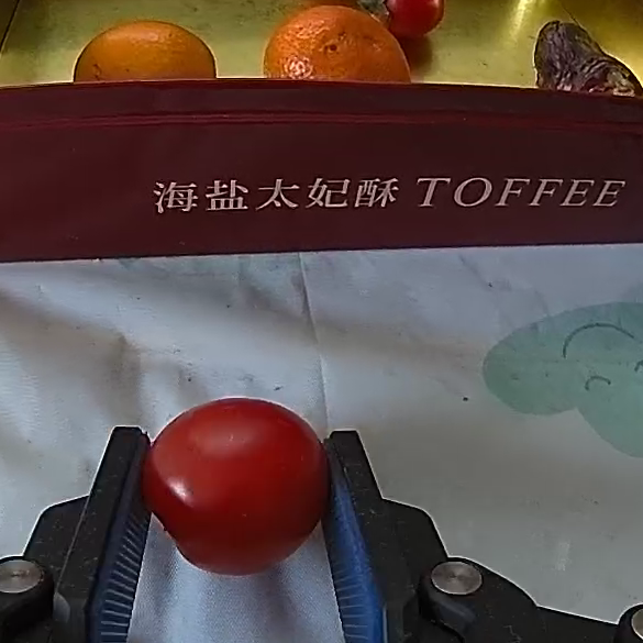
the depth move for the small red tomato at (x=237, y=468) to reach the mandarin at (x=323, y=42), relative to the camera, is farther
Along the image's vertical axis, the small red tomato at (x=237, y=468) is displaced from the mandarin in this direction: down.
